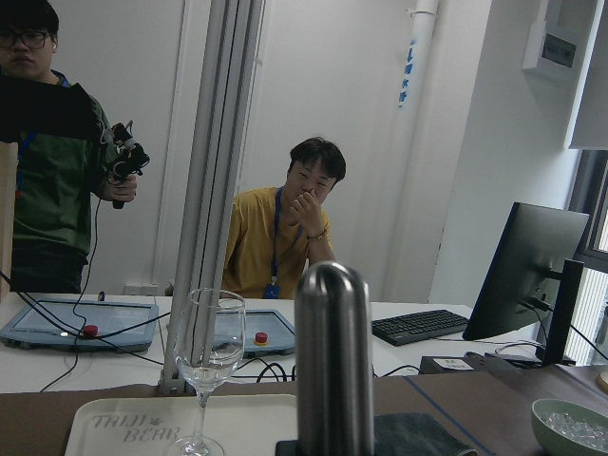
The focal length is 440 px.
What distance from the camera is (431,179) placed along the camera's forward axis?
244.9cm

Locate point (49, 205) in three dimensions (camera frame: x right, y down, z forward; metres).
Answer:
(-0.820, -0.080, 1.421)

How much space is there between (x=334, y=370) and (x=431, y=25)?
107.29 inches

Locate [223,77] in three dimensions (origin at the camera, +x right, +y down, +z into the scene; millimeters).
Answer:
(-106, -201, 579)

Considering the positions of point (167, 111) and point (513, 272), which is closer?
point (513, 272)

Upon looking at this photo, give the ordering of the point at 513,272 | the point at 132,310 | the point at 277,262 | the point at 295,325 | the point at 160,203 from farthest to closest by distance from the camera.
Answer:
the point at 160,203 > the point at 277,262 > the point at 132,310 > the point at 513,272 > the point at 295,325

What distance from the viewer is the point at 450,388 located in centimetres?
81.0

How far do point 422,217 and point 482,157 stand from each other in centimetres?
44.5

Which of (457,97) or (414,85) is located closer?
(457,97)

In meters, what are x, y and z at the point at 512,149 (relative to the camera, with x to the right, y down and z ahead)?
(1.149, -0.448, 2.441)

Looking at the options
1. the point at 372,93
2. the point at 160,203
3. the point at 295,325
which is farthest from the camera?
the point at 372,93

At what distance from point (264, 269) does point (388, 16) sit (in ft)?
6.248

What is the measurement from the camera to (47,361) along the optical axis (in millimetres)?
867

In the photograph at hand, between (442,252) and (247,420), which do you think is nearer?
(247,420)

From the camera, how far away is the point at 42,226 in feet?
4.605

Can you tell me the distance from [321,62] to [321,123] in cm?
34.9

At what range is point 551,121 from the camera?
99.33 inches

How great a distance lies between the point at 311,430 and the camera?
0.132 m

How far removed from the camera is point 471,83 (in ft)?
7.423

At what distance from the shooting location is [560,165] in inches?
103.32

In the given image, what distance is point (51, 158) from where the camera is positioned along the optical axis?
1408mm

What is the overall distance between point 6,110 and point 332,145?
2.991 feet

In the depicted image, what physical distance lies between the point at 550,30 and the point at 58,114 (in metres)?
2.380
